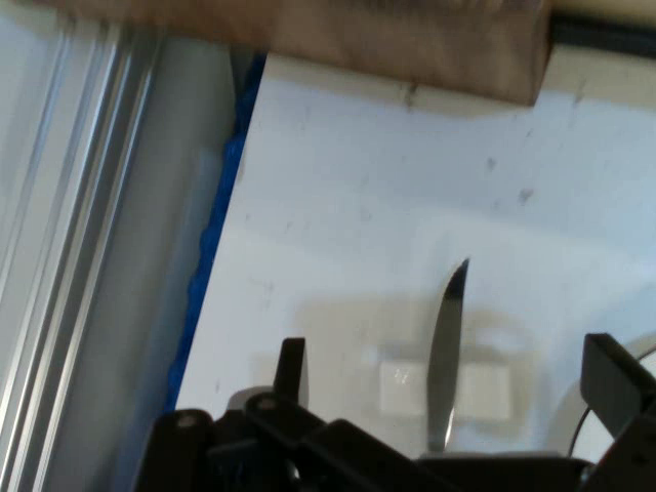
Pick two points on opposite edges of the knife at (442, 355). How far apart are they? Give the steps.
True size ≈ 1.6 cm
Edge pixels: (431, 354), (458, 357)
Size in the image = √((458 - 431)² + (357 - 354)²) = 27 px
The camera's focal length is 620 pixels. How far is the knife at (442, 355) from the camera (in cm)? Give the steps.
Distance = focal length · true size / size in the image = 620 · 1.6 / 27 = 36.7 cm
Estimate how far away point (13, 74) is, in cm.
47.8
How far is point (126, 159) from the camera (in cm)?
47.7
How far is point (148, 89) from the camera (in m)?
0.482
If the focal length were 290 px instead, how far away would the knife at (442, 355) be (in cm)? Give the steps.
Distance = focal length · true size / size in the image = 290 · 1.6 / 27 = 17.2 cm
